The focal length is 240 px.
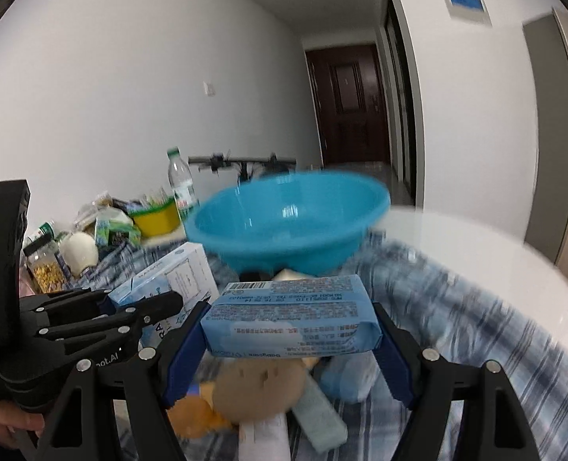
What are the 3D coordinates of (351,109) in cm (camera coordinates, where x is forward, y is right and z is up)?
(361.8, 112.4, 204.8)

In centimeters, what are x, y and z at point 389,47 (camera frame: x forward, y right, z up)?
(222.9, 133.0, 237.3)

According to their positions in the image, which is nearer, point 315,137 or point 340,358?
point 340,358

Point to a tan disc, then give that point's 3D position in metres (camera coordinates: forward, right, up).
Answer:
(260,379), at (0.170, -0.020, -0.121)

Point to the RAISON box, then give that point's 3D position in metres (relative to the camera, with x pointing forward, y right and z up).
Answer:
[173, 273], at (0.171, -0.085, -0.033)

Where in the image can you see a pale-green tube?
(319,415)

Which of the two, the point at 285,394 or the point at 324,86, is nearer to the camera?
the point at 285,394

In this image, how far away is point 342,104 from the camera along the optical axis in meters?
3.629

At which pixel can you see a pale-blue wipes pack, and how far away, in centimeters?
[293,316], 9.4 centimeters

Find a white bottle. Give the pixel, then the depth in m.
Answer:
[264, 442], 0.123 m

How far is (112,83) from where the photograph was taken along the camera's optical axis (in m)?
0.682

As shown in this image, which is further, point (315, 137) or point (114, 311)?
point (315, 137)

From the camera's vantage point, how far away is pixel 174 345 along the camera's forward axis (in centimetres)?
7.5

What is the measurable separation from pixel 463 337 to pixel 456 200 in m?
1.570

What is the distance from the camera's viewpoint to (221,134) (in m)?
1.470

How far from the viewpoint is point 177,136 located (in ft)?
3.653

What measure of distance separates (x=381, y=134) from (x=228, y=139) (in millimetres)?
3073

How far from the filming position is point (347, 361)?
0.187 meters

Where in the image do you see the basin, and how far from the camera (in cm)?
[287, 222], 53.3 cm

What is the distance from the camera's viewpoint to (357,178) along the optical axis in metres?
0.462

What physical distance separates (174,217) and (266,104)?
1.855 meters

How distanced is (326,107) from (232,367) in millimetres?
4275

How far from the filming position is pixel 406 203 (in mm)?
2345
